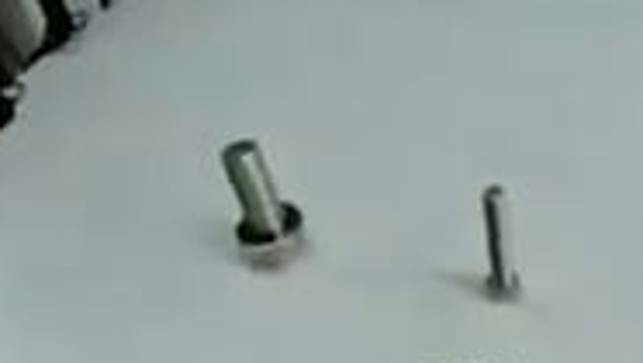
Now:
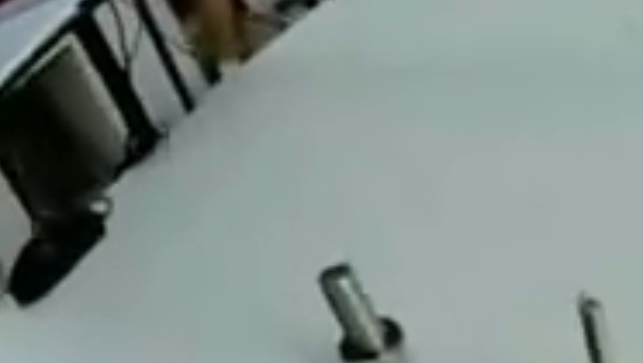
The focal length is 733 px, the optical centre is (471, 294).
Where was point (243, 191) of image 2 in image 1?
[155, 81]
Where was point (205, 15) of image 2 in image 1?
out of view
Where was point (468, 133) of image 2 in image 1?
[386, 37]
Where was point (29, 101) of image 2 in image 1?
out of view
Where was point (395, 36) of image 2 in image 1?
out of view
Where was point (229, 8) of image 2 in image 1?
out of view
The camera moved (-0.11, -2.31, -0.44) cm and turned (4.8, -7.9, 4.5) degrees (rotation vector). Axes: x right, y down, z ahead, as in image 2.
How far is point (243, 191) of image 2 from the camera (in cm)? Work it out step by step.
In image 1: (155, 81)
Lens distortion: too large to triangulate
Depth ≈ 58.7 cm
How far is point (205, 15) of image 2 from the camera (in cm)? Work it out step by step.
In image 1: out of view, so can't triangulate
Depth ≈ 246.0 cm
